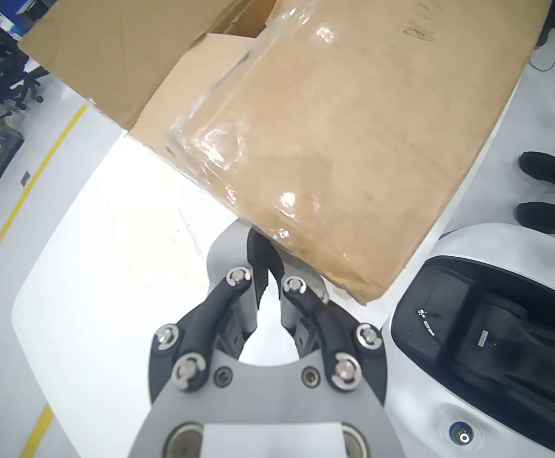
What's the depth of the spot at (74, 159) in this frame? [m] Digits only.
1.46
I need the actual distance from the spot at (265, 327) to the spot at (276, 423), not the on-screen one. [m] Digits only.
0.24
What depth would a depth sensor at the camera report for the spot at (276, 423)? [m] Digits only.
0.05
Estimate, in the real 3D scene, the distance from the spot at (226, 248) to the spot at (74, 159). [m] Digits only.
2.05
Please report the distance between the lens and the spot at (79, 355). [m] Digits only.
0.34
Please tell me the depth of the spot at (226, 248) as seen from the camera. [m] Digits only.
0.11
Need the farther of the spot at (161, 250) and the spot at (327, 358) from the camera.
spot at (161, 250)
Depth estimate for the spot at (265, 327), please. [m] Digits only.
0.27
